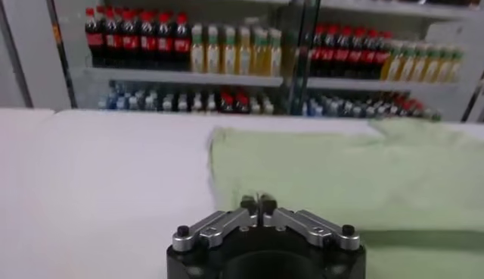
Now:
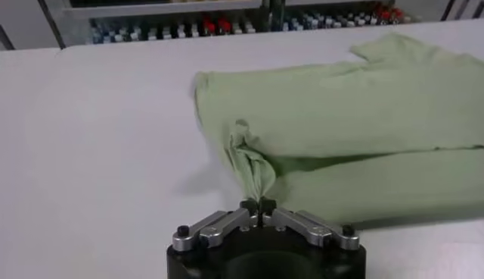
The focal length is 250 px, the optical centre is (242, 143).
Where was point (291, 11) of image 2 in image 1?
[309, 92]
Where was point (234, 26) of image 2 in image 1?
[252, 101]
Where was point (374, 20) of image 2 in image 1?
[394, 108]
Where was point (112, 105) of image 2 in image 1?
[87, 203]
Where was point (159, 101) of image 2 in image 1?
[158, 202]
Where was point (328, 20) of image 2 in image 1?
[348, 104]
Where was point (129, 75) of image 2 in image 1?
[126, 155]
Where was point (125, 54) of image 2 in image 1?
[128, 126]
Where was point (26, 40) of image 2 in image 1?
[45, 93]
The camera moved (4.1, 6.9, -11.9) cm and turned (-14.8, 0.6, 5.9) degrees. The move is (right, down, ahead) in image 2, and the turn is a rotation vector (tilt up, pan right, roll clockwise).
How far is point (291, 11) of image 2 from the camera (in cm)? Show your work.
In image 1: (309, 92)
Lens distortion: small
Without the rotation = (309, 92) rotated by (14.8, -0.6, -5.9) degrees = (303, 12)
Parallax in x = 303 - 291 = 12 px
Pixels from centre = 303 - 242 = 61 px
Depth = (focal length · move right - pixels from centre · move ahead) / parallax = (250 · 4.1 - 61 · (-11.9)) / 12 = (1025 - (-725.9)) / 12 = 1750.9 / 12 = 145.9 cm
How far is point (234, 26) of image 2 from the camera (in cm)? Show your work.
In image 1: (252, 101)
Lens distortion: small
Without the rotation = (252, 101) rotated by (14.8, -0.6, -5.9) degrees = (242, 29)
Parallax in x = 242 - 234 = 8 px, too small to triangulate
Depth by eye ≈ 133.4 cm
